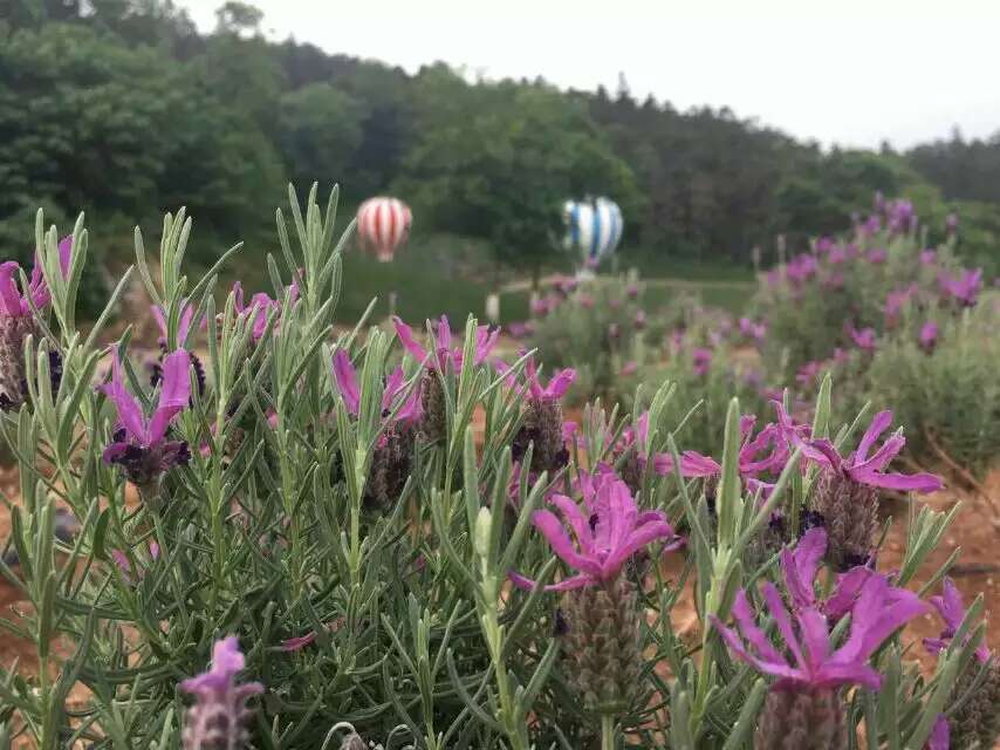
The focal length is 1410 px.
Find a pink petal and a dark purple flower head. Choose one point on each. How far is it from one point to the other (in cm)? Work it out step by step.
Pink petal: at (171, 393), depth ≈ 28.7 cm
Dark purple flower head: at (815, 636), depth ≈ 27.7 cm
Gap in the image plane ≈ 13.7 cm
Depth gap = 28.7 - 27.7 = 1.0 cm
Straight-line distance = √(gap in the image plane² + depth gap²) = √(13.7² + 1.0²) = 13.7 cm
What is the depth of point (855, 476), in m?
0.288
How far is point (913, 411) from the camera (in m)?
0.419
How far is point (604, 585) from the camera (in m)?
0.281
